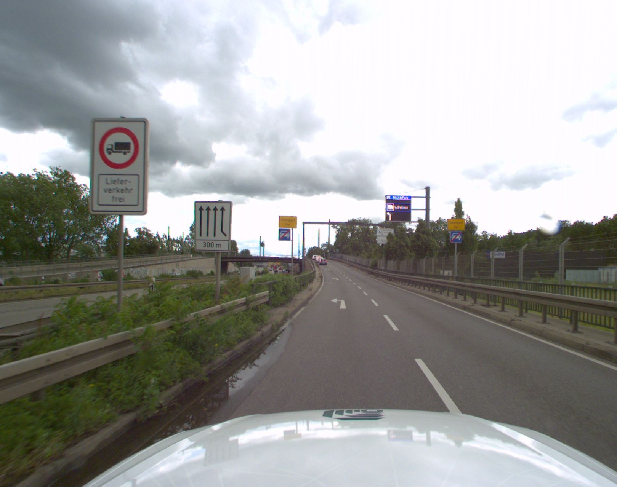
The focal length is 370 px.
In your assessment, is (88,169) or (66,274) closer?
(88,169)

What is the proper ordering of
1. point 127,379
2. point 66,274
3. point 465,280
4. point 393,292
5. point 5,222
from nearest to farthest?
point 127,379, point 465,280, point 393,292, point 66,274, point 5,222

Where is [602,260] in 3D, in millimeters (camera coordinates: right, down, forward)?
(7006, 374, 8043)

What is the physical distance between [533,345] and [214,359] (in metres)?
6.15

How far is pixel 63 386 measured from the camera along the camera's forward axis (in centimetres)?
398

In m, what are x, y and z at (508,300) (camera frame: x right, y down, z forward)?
(7.26, 2.01, 12.48)

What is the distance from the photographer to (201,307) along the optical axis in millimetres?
6672

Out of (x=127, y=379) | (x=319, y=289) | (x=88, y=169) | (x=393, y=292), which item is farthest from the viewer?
(x=319, y=289)

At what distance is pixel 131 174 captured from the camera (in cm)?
550

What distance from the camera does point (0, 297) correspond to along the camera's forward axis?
20.4 m

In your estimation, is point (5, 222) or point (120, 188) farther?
point (5, 222)

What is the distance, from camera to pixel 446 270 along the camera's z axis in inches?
848

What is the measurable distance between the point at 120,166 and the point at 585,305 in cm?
894

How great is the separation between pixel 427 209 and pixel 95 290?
27.5 m

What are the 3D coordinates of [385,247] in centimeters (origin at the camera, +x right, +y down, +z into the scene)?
(978, 53, 4530)

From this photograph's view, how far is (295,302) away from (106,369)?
12011 millimetres

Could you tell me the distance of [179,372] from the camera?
4.83 metres

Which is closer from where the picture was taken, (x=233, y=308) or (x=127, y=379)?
(x=127, y=379)

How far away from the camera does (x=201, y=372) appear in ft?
16.8

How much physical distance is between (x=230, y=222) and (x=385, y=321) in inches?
223

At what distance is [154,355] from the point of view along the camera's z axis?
4859 millimetres

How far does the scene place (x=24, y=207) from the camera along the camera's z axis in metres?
61.0

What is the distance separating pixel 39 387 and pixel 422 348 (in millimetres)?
5830
